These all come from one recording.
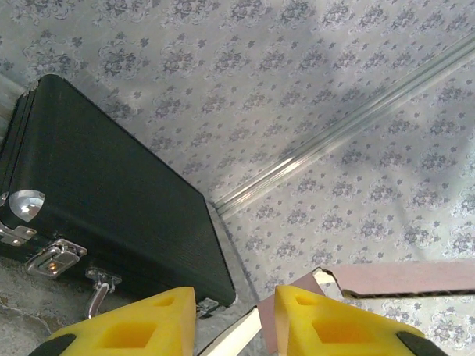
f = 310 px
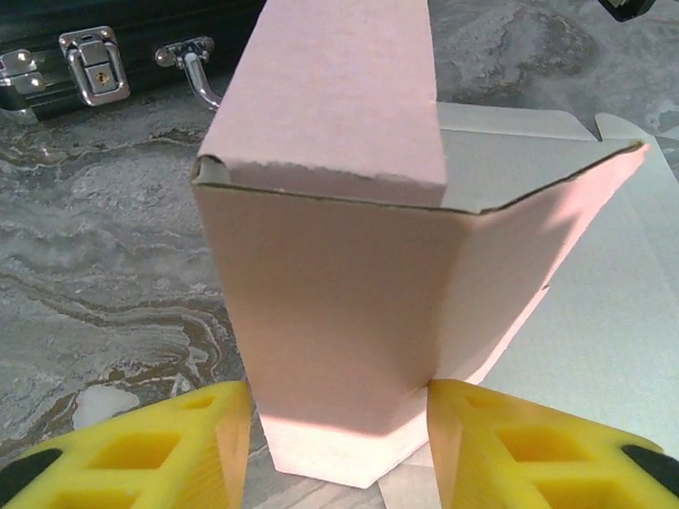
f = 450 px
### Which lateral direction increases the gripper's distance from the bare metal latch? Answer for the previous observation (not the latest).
right

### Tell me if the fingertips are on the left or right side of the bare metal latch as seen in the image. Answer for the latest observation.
right

